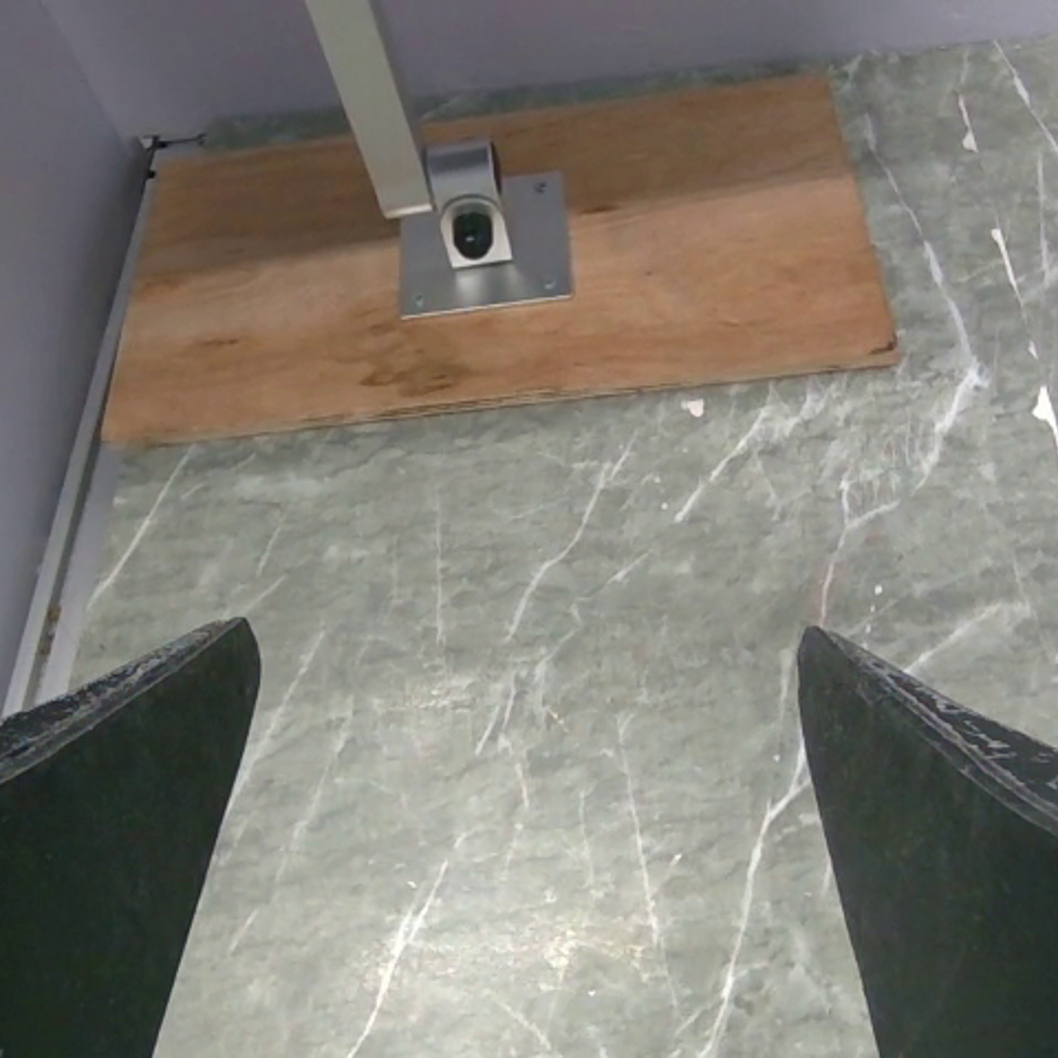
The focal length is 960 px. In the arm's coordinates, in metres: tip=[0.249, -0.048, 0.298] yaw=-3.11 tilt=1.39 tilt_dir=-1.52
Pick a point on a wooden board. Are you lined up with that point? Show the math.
Wooden board: pixel (730, 281)
Where the gripper would land if lowered straight down: (610, 908)
Error right in the picture ≈ 0.072 m
Error up in the picture ≈ 0.327 m
Picture right, in the arm's axes = (cos(yaw), sin(yaw)) = (cos(-3.11), sin(-3.11)) = (-1.000, -0.032)
Picture up, in the arm's axes = (-sin(yaw), cos(yaw)) = (0.032, -1.000)
Move = error right × picture right + error up × picture up = 0.072 × (-1.000, -0.032) + 0.327 × (0.032, -1.000) = (-0.062, -0.329) m
Goal = tip + move = (0.249, -0.048) + (-0.062, -0.329) = (0.187, -0.377) m
Length of the move = √((-0.062)² + (-0.329)²) = 0.335 m
Lined up (within 0.02 m)? 0.335 ≥ 0.02, so no
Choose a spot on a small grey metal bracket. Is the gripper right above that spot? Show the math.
Small grey metal bracket: pixel (444, 287)
Where the gripper would land if lowered straight down: (610, 908)
Error right in the picture ≈ -0.091 m
Error up in the picture ≈ 0.334 m
Picture right, in the arm's axes = (cos(yaw), sin(yaw)) = (cos(-3.11), sin(-3.11)) = (-1.000, -0.032)
Picture up, in the arm's axes = (-sin(yaw), cos(yaw)) = (0.032, -1.000)
Move = error right × picture right + error up × picture up = -0.091 × (-1.000, -0.032) + 0.334 × (0.032, -1.000) = (0.102, -0.331) m
Goal = tip + move = (0.249, -0.048) + (0.102, -0.331) = (0.351, -0.379) m
Length of the move = √(0.102² + (-0.331)²) = 0.346 m
Lined up (within 0.02 m)? 0.346 ≥ 0.02, so no
